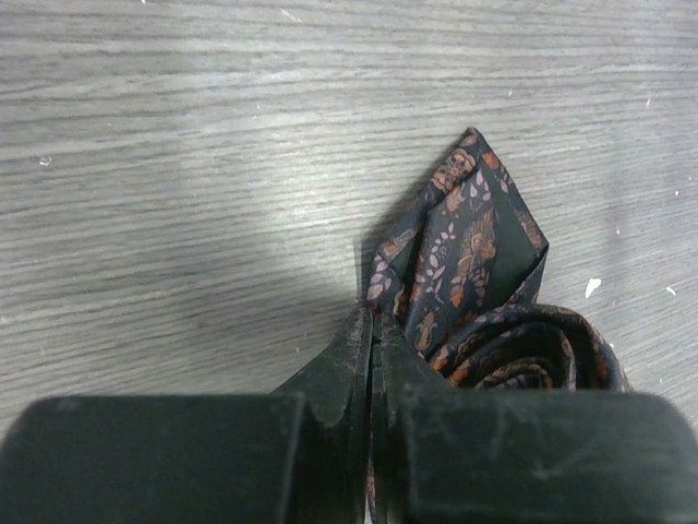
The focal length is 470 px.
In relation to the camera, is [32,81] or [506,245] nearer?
[32,81]

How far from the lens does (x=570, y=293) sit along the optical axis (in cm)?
19.4

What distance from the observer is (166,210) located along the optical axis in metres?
0.119

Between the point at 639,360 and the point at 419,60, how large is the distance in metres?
0.190

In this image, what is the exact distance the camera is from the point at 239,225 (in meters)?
0.128

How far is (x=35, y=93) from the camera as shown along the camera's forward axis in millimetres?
103

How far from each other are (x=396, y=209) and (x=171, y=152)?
6.7 centimetres

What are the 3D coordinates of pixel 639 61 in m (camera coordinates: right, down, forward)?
(0.119, -0.082, 0.184)

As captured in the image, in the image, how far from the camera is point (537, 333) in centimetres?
15.4

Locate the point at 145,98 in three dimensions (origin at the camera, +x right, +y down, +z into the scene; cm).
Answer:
(-4.7, -3.8, 11.2)

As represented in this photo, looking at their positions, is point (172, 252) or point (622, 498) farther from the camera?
point (172, 252)

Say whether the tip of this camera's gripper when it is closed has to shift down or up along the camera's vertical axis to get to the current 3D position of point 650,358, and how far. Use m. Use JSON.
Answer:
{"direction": "down", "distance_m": 0.031}

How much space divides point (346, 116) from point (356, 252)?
0.040m

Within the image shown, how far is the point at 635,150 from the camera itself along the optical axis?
0.194 metres

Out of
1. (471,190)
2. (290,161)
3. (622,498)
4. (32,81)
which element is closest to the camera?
(622,498)

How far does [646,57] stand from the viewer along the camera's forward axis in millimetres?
186

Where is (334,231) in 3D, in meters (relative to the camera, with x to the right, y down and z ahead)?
(-0.004, -0.009, 0.141)

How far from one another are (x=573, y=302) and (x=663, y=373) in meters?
0.098

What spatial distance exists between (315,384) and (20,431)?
0.056 metres

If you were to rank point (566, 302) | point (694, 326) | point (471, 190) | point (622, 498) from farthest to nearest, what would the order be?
point (694, 326) > point (566, 302) > point (471, 190) > point (622, 498)

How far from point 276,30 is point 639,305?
0.204 meters

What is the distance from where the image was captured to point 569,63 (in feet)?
0.551

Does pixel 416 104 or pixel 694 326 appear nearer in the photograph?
pixel 416 104

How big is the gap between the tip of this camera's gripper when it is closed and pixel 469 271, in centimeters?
3.8

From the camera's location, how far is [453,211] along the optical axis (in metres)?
0.148

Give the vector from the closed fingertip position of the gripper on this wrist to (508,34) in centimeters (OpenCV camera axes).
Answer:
(4.7, -9.4, 0.4)

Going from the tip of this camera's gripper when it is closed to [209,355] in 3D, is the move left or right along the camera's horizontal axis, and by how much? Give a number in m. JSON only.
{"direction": "left", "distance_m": 0.045}
